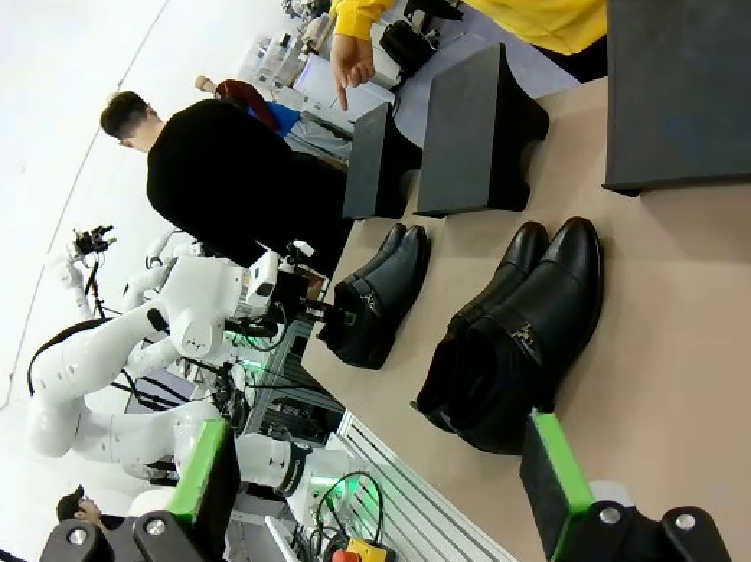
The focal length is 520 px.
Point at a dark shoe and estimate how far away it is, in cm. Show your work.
Pixel: (379, 297)
Opposite edges: (343, 359), (405, 233)
Span in pixels = √((405 - 343)² + (359 - 233)²) = 140 px
Real span ≈ 25.0 cm
Depth = focal length × real span / span in pixels = 520 × 25.0 / 140 = 92.9 cm
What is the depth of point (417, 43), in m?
3.747
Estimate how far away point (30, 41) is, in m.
4.290
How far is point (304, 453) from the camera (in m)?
1.148
